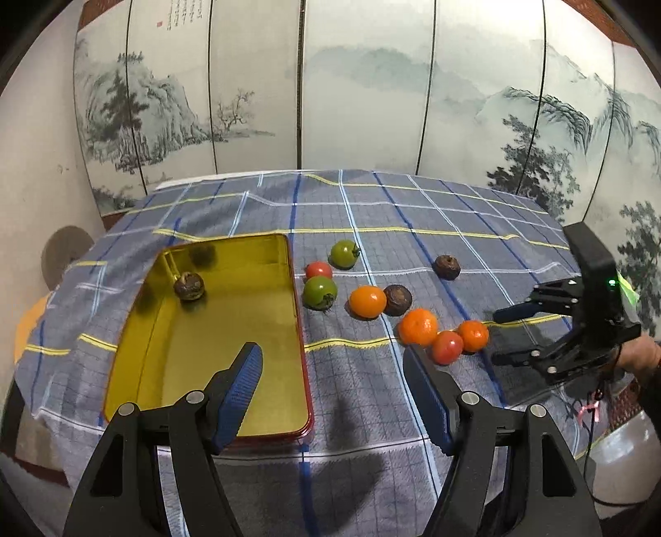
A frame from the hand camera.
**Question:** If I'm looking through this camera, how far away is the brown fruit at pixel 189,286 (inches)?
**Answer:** Roughly 10.5 inches from the viewpoint.

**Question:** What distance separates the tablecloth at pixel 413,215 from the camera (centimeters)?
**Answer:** Estimated at 47.1 centimeters.

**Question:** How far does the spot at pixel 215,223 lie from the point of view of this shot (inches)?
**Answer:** Looks like 15.8 inches.

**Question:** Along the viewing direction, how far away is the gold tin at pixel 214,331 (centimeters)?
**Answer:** Its depth is about 25.2 centimeters.

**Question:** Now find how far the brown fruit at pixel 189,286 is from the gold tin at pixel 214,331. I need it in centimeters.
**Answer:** The distance is about 6.5 centimeters.

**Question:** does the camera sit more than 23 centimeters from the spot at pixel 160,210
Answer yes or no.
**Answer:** Yes.

